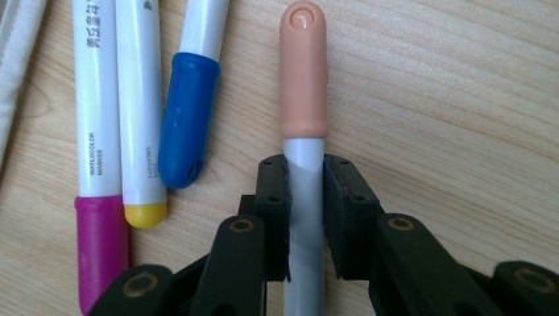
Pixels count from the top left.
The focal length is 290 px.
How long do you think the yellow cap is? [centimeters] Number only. 1.4
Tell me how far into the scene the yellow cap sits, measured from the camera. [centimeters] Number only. 10.3
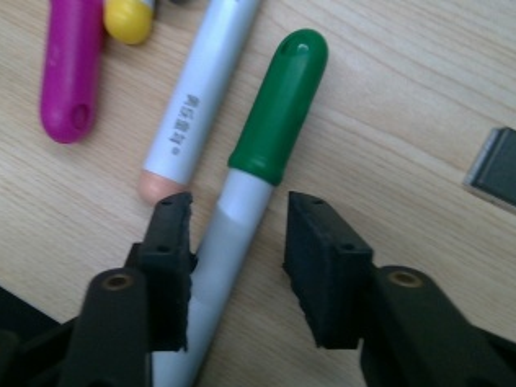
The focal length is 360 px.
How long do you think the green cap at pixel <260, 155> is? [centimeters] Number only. 4.6
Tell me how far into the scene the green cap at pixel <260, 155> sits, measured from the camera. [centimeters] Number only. 10.6
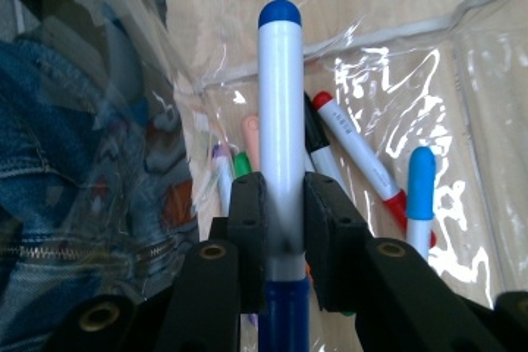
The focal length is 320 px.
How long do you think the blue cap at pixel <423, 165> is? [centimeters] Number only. 4.7
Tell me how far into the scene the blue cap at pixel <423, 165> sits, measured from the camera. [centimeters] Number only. 20.4
